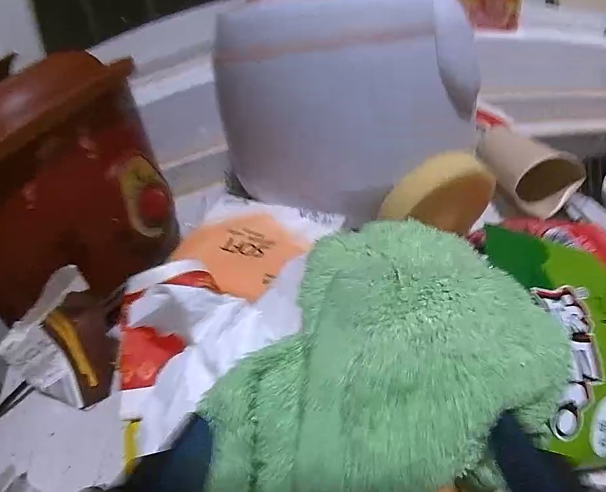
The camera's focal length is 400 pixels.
Operator: Compute the depth of the spot at column 90, row 277 in camera coordinates. Report lengths in mm.
Robot: 260 millimeters
Operator: Let me know the depth of the spot at column 19, row 433. Report lengths in mm.
Robot: 234 millimeters
Operator: In terms of distance to the camera, which is greater: the spot at column 306, row 289 or the spot at column 238, row 30?
Robot: The spot at column 238, row 30
Operator: What's the distance between the spot at column 282, row 259 and the spot at column 90, row 277 (mm)?
Robot: 140 millimeters
Operator: Estimate the distance between the camera and the spot at column 360, row 364. Report lengths in mm.
Robot: 105 millimeters
Operator: Estimate how far the spot at column 238, row 30 lies from the spot at column 255, row 62 in the physical scene. Report lengths in mm.
Robot: 29 millimeters
Operator: What distance is the spot at column 282, row 259 from the camera at (mm)?
Robot: 253 millimeters
